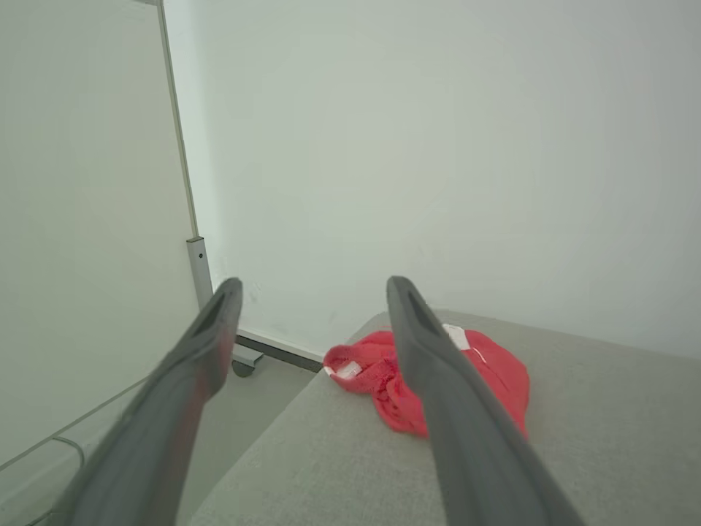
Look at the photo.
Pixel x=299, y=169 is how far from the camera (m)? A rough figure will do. I'd estimate 0.78 meters.
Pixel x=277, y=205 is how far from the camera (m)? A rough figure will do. I'd estimate 0.84 meters.
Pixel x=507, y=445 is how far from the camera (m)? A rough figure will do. I'd estimate 0.06 meters.
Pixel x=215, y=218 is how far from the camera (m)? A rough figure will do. I'd estimate 0.94 meters.
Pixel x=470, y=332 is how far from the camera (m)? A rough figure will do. I'd estimate 0.46 meters.
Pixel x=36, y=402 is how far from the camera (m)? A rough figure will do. I'd estimate 0.59 meters.
